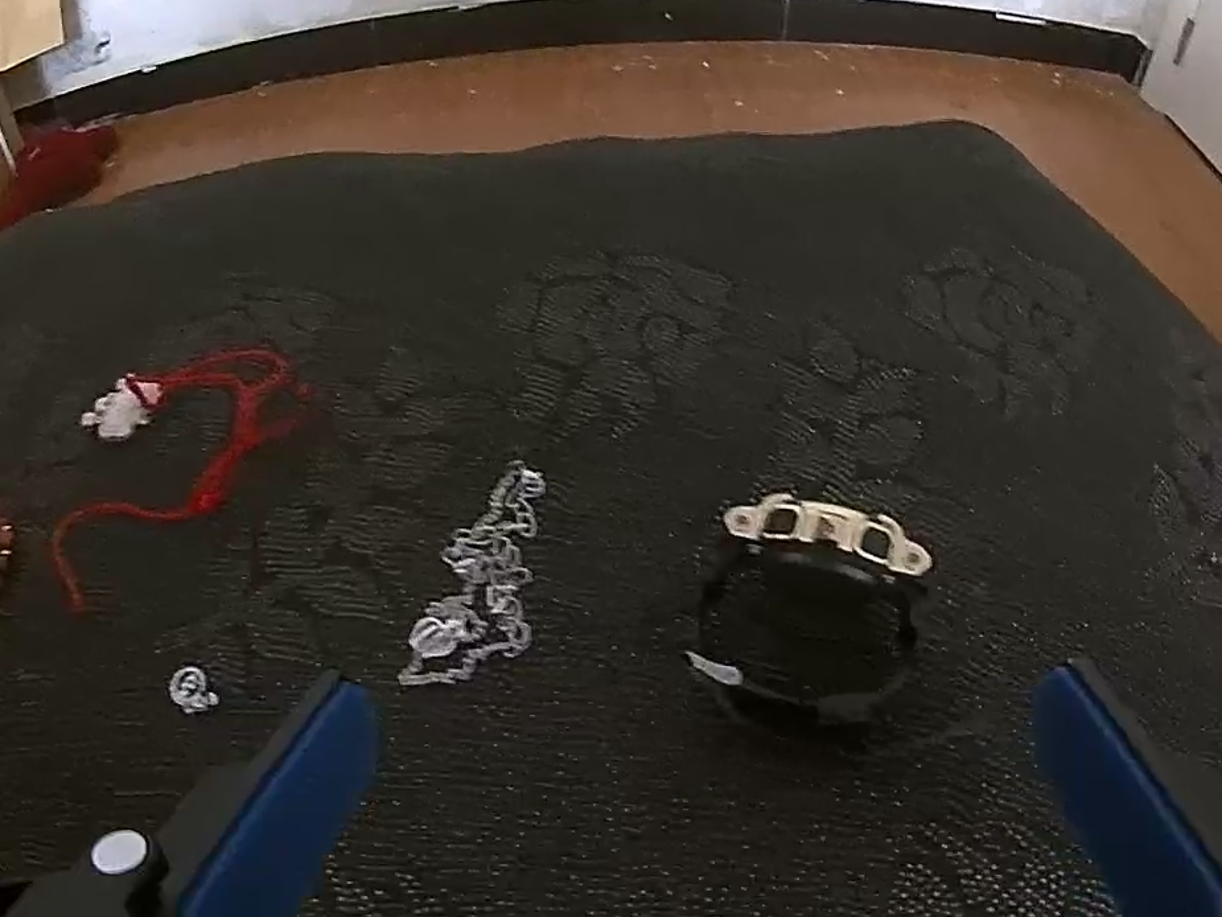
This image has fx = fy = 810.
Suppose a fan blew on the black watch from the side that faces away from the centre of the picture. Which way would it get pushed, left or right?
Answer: left
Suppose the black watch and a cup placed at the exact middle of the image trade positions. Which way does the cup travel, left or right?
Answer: right
